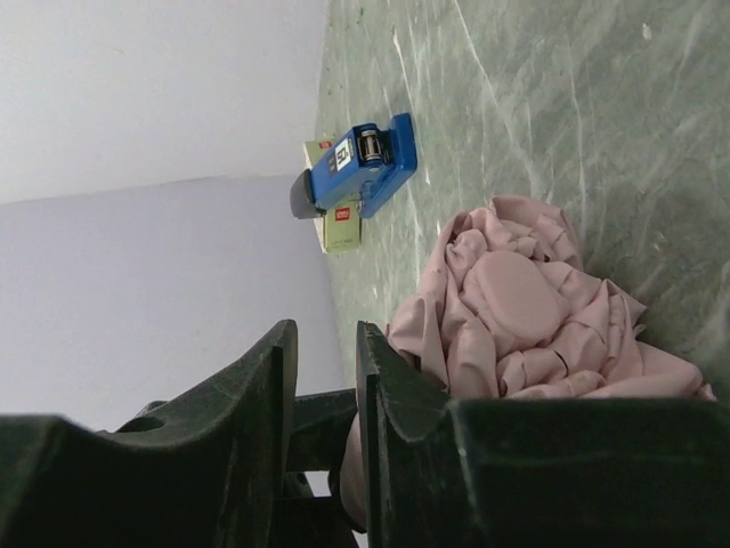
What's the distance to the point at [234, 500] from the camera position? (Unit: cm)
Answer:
7.2 cm
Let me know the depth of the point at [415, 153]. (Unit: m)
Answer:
0.269 m
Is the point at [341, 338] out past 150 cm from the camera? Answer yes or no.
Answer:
No
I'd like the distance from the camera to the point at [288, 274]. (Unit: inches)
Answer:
30.4 in
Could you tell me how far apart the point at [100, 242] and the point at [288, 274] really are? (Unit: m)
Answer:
0.286 m
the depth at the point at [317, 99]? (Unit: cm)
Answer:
61.6 cm
